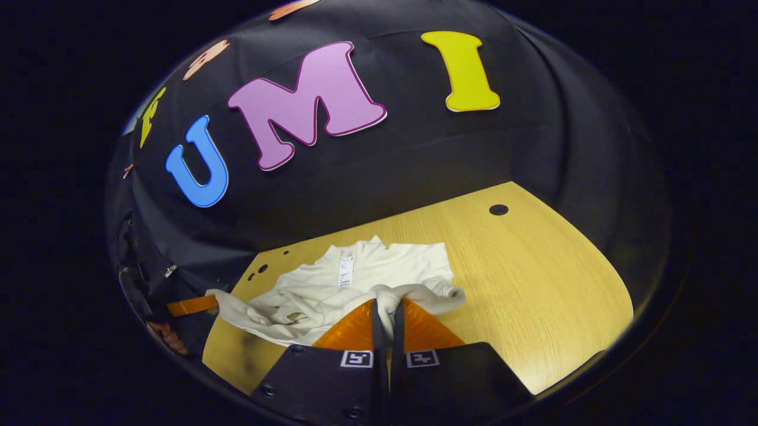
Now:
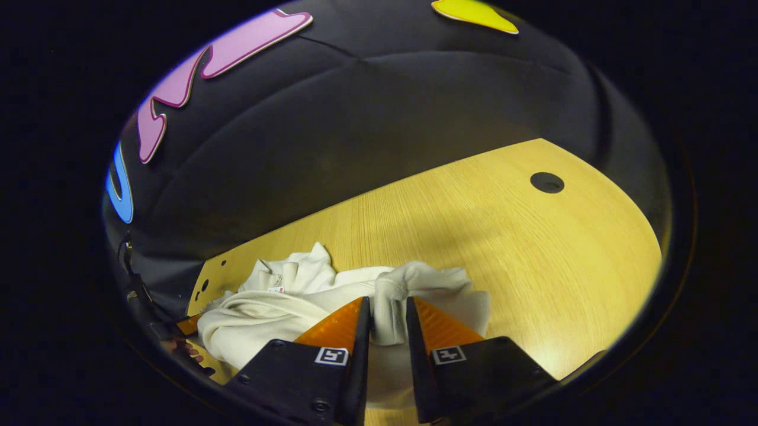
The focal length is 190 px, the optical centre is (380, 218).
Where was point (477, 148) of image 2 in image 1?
[462, 190]
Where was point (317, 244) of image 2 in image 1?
[376, 234]
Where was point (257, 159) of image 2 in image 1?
[351, 188]
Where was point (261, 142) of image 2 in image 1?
[356, 180]
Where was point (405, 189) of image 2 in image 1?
[422, 211]
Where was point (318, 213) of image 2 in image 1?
[373, 221]
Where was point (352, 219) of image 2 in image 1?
[395, 224]
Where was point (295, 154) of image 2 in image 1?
[372, 188]
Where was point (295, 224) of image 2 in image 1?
[358, 226]
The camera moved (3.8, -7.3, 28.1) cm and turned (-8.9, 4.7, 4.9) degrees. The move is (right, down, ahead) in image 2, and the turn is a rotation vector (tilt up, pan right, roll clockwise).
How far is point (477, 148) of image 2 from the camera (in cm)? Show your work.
In image 1: (462, 190)
Lens distortion: too large to triangulate
Depth by eye ~ 27.9 cm
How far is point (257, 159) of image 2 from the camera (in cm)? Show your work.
In image 1: (351, 188)
Lens distortion: too large to triangulate
Depth by eye ~ 21.7 cm
